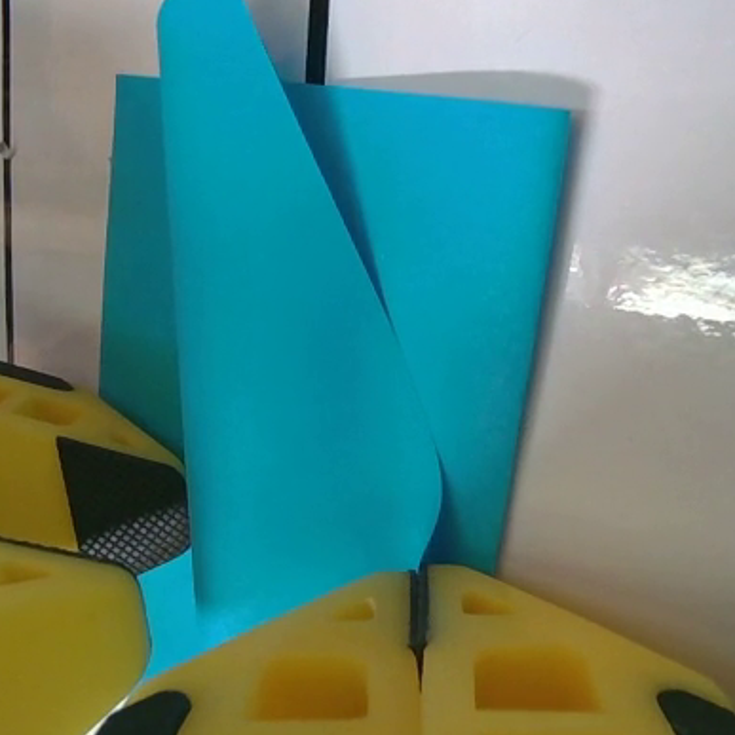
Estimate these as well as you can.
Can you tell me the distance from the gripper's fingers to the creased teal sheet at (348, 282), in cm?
The separation between the fingertips and the creased teal sheet at (348, 282) measures 4.2 centimeters.
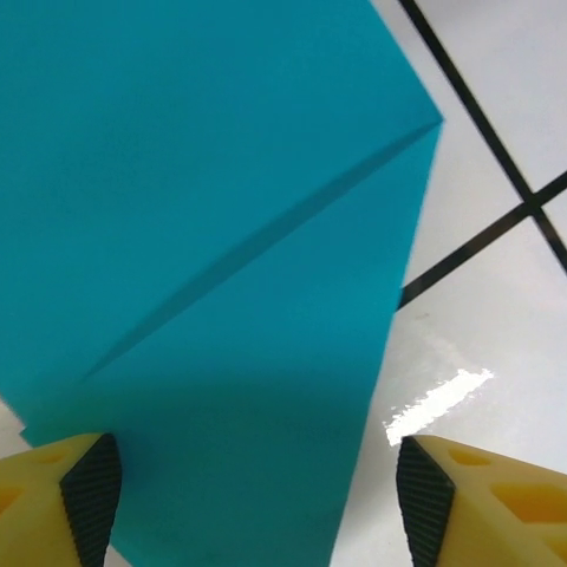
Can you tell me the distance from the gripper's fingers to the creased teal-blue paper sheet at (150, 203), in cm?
The separation between the fingertips and the creased teal-blue paper sheet at (150, 203) measures 5.9 centimeters.
